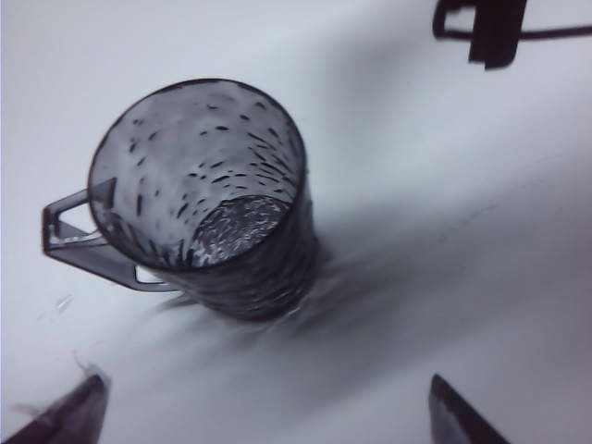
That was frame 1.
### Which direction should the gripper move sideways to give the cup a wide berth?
right

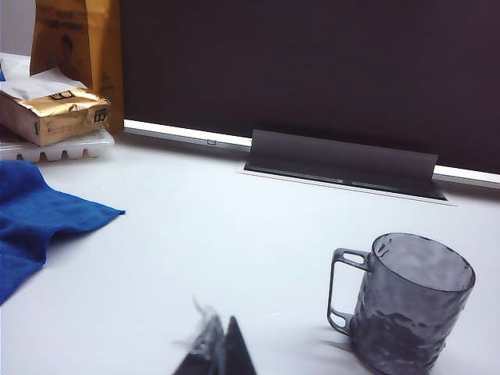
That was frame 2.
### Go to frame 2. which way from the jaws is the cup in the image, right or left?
right

